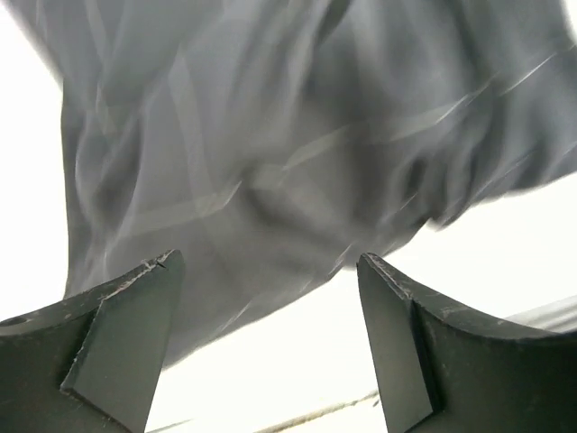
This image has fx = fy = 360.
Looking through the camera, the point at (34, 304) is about 31 centimeters away.
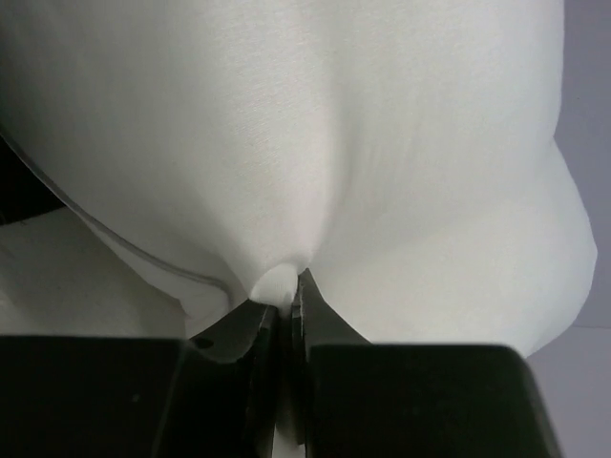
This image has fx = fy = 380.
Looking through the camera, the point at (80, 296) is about 19 centimeters away.
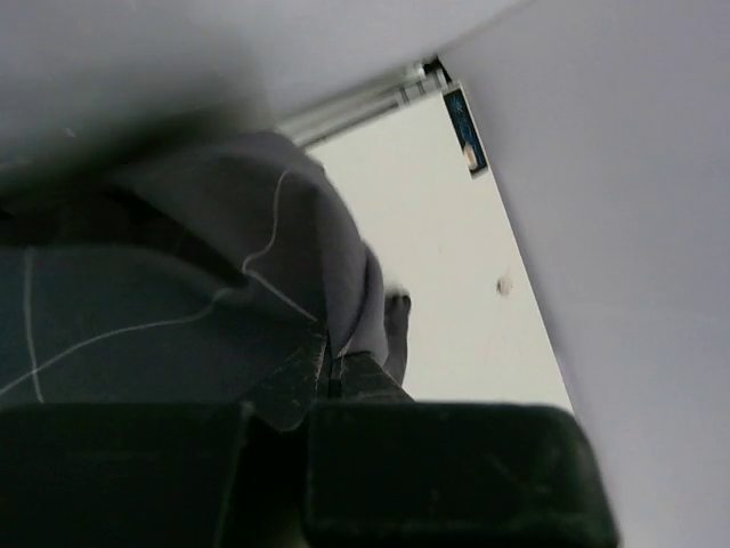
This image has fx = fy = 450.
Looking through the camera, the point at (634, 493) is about 70 centimeters away.
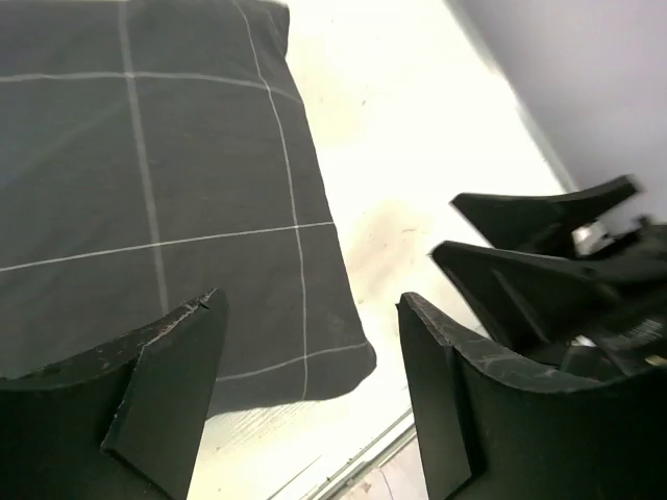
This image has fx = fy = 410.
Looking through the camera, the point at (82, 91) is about 23 centimeters away.
